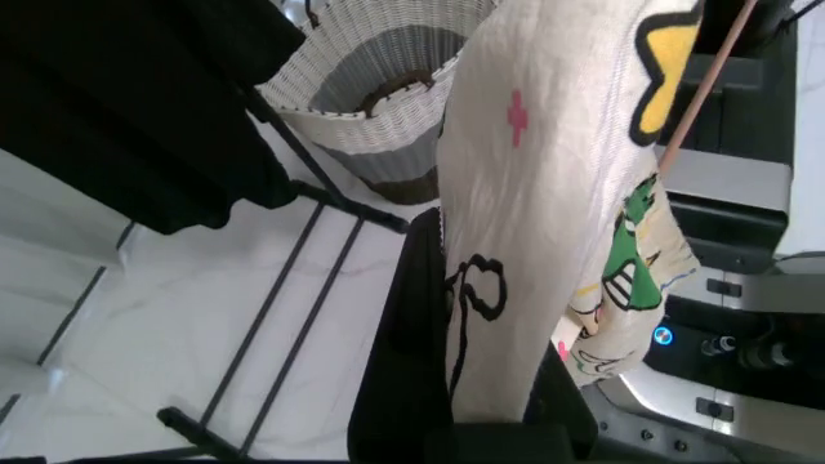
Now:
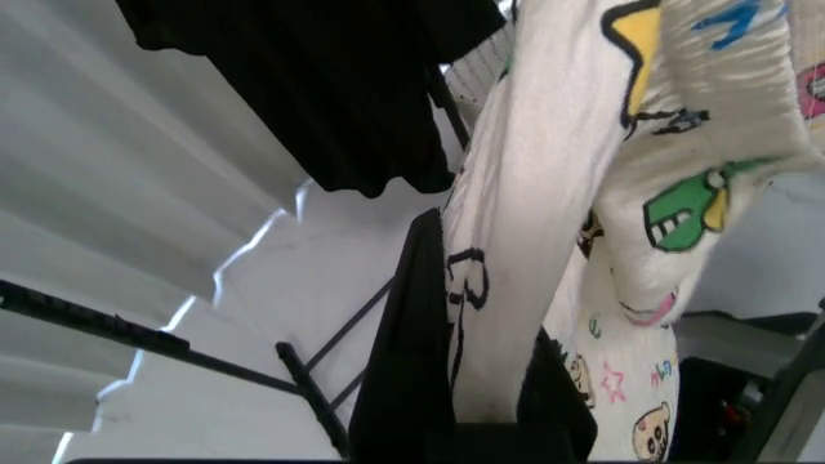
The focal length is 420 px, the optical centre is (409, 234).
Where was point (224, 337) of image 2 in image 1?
[86, 431]
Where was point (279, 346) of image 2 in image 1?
[160, 414]
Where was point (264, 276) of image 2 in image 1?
[117, 346]
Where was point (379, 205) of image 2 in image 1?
[229, 233]
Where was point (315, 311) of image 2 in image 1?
[191, 362]
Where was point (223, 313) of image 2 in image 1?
[74, 404]
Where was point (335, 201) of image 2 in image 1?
[177, 242]
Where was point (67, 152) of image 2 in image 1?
out of view
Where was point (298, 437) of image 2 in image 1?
out of view
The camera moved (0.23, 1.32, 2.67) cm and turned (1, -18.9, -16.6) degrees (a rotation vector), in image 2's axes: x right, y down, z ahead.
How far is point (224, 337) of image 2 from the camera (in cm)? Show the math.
Same point in image 1: (86, 431)
Lens distortion: small
Without the rotation = (86, 431) rotated by (-1, 18.9, 16.6) degrees = (231, 338)
Parallax in x = 231 - 224 = 7 px, too small to triangulate
Depth ≈ 136.9 cm
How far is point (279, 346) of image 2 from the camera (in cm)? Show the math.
Same point in image 1: (160, 414)
Lens distortion: small
Without the rotation = (160, 414) rotated by (-1, 18.9, 16.6) degrees = (284, 347)
Parallax in x = 284 - 279 = 5 px, too small to triangulate
Depth ≈ 123.6 cm
